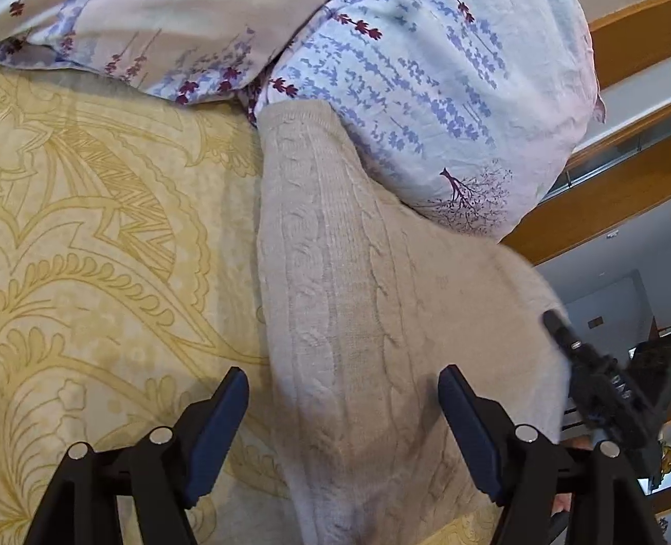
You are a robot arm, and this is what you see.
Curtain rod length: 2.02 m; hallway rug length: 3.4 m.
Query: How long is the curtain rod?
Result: The curtain rod is 2.02 m long.
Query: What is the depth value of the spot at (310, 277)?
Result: around 121 millimetres
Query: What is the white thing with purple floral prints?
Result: It looks like a pillow in a printed pillowcase.
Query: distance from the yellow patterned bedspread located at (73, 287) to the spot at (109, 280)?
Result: around 16 millimetres
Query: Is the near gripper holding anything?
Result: No, its jaws look open and empty.
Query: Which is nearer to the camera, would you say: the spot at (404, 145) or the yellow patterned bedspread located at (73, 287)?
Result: the yellow patterned bedspread located at (73, 287)
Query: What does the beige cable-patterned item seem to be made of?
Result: Knit
